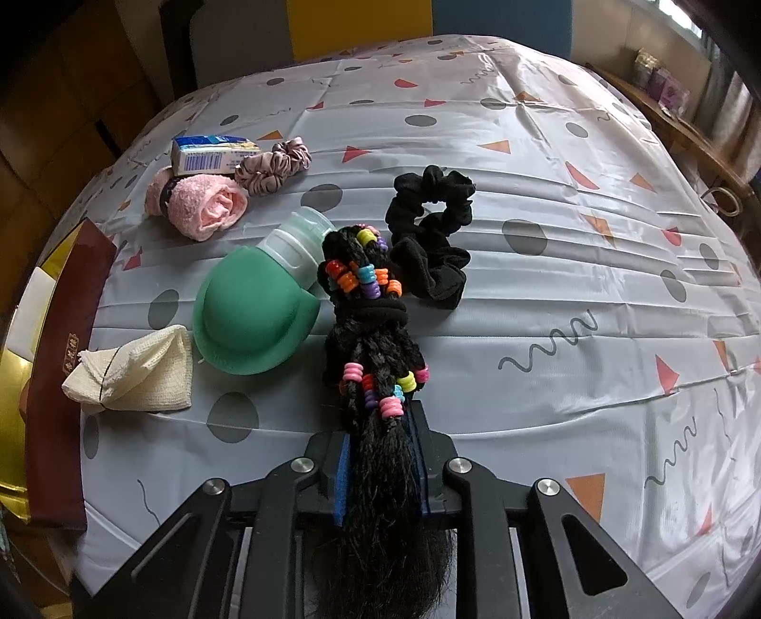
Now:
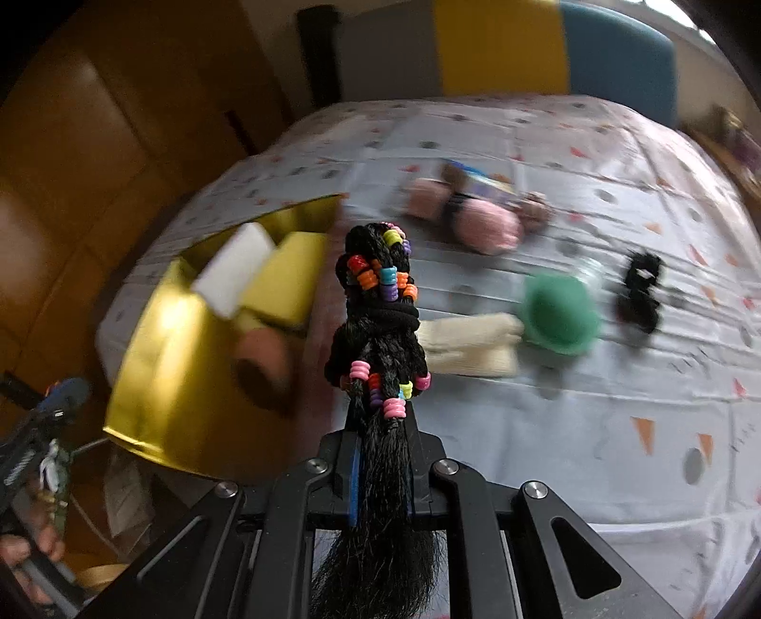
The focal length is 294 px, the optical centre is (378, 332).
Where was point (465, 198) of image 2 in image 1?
[179, 179]
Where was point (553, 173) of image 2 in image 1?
[353, 111]
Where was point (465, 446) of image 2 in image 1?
[152, 497]
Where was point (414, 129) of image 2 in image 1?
[222, 106]
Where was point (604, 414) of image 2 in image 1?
hidden
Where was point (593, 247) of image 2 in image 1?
[366, 188]
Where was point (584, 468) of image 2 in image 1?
hidden
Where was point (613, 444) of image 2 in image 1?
hidden
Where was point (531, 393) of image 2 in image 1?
[208, 434]
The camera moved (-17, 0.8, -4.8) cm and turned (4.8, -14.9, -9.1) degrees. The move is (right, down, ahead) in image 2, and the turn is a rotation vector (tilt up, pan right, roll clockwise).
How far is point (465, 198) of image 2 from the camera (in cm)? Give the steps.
Same point in image 1: (179, 179)
Lens distortion: too large to triangulate
Depth ~ 25.3 cm
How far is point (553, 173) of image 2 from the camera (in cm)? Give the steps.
Same point in image 1: (353, 111)
Lens distortion: too large to triangulate
Depth ~ 31.4 cm
